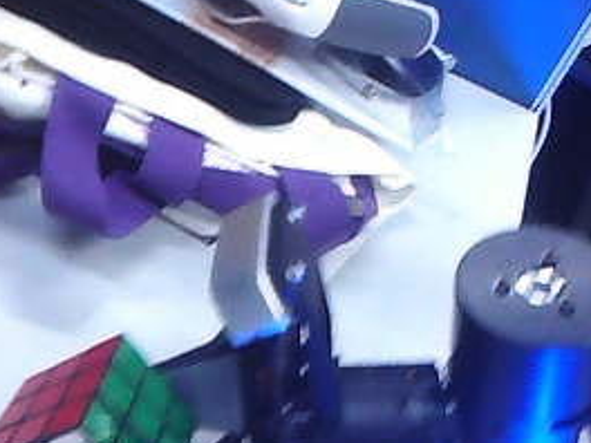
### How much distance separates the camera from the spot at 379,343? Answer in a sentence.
Along the camera's viewing axis, the spot at 379,343 is 59.2 cm out.

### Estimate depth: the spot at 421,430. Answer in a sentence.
Seen from the camera, the spot at 421,430 lies at a depth of 39.6 cm.

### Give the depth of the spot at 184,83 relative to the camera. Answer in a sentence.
The photo places the spot at 184,83 at a depth of 61.3 cm.

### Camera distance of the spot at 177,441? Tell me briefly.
The depth at the spot at 177,441 is 43.6 cm.

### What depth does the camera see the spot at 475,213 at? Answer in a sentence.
Along the camera's viewing axis, the spot at 475,213 is 71.7 cm out.

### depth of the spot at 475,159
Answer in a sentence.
From the look of it, the spot at 475,159 is 76.5 cm from the camera.

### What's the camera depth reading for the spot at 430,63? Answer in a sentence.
The spot at 430,63 appears at a camera distance of 77.5 cm.

